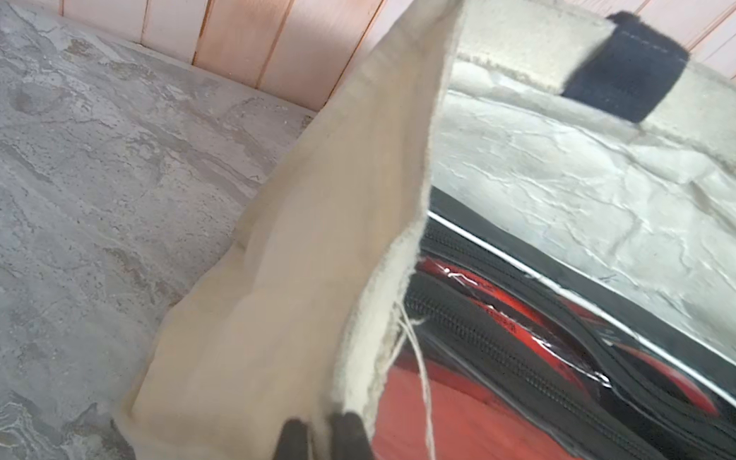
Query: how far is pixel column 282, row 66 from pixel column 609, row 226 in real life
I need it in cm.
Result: 32.0 centimeters
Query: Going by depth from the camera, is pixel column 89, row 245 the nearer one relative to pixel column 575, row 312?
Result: no
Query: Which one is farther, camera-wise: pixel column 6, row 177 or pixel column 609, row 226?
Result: pixel column 6, row 177
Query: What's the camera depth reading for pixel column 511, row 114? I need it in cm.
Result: 16.8 centimeters
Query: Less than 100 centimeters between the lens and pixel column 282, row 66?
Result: yes
